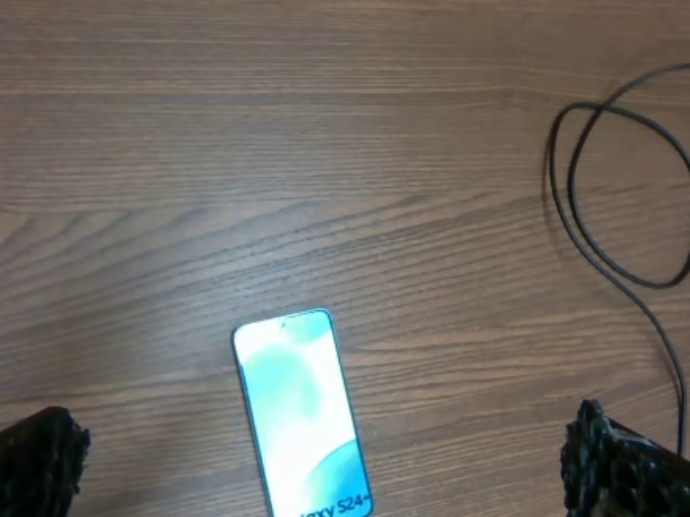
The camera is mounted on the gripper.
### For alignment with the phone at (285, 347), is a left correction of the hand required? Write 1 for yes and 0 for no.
1

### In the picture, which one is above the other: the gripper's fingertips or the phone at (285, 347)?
the phone at (285, 347)

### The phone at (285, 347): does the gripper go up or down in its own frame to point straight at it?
down

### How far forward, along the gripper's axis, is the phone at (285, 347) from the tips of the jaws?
241mm

